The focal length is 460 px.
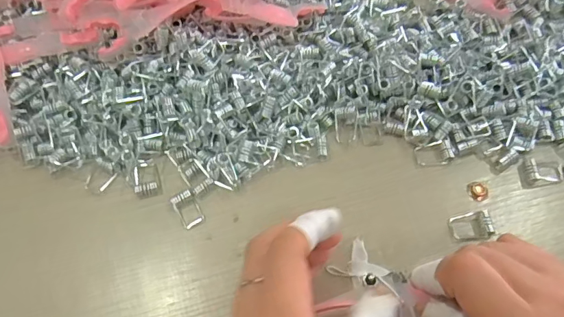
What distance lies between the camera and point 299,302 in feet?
0.61

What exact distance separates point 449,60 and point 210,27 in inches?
6.73

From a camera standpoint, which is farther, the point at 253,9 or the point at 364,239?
the point at 253,9

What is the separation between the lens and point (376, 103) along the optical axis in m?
0.30

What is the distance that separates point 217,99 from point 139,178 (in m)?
0.07

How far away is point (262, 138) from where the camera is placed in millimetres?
293

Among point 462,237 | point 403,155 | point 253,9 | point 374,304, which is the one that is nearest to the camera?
point 374,304

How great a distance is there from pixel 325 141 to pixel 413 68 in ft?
0.25

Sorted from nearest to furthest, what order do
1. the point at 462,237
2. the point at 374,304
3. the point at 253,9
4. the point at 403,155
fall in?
the point at 374,304 → the point at 462,237 → the point at 403,155 → the point at 253,9

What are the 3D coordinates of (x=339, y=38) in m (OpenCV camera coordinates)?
(0.041, -0.087, 0.334)

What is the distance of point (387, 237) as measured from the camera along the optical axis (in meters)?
0.27

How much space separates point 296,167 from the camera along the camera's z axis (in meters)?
0.29

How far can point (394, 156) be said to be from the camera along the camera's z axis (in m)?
0.29

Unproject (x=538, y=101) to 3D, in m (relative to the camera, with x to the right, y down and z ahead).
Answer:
(0.165, -0.036, 0.296)

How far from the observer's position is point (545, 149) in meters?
0.28

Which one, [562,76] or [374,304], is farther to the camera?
[562,76]

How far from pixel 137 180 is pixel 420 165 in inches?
7.02

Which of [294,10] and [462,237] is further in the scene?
[294,10]

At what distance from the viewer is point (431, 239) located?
0.862 feet

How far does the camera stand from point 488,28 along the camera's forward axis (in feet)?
1.07

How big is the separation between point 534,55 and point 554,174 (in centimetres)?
8.5

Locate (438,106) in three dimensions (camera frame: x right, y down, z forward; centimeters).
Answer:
(10.2, -3.4, 29.9)

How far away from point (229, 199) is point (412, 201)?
110 millimetres
